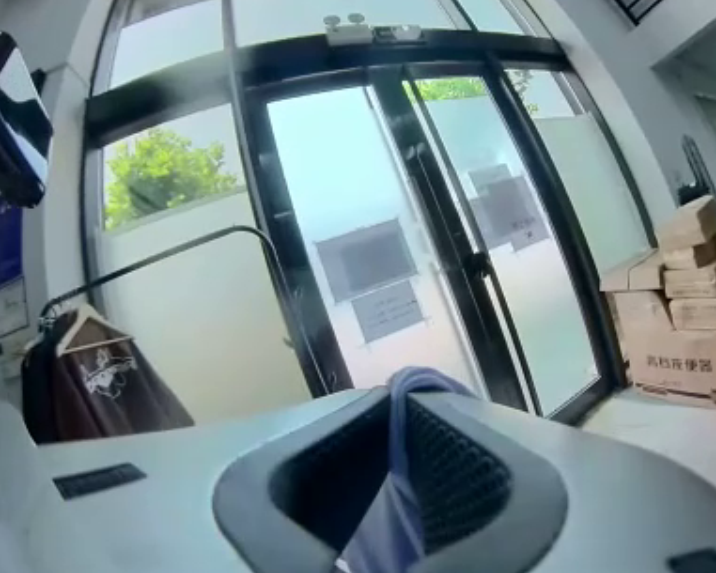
**How far does point column 151, row 305 lie from the point of view of this shot? Use cm. Answer in a sentence.**
Its depth is about 97.2cm.

**Is the separation between point column 450, row 258 and the camera under 74cm?**
No.

**How far is point column 615, row 262 away from point column 410, row 248? Use cm. Tell me briefly.**
roughly 140.0cm

**Distance from point column 151, row 305 to point column 450, row 258? Use cm. Answer in a sentence.**
I get 119.2cm.

**Compute the norm of the vector from point column 218, row 292 to point column 258, row 271. Use cm. Tell me briefly.**
16.4cm

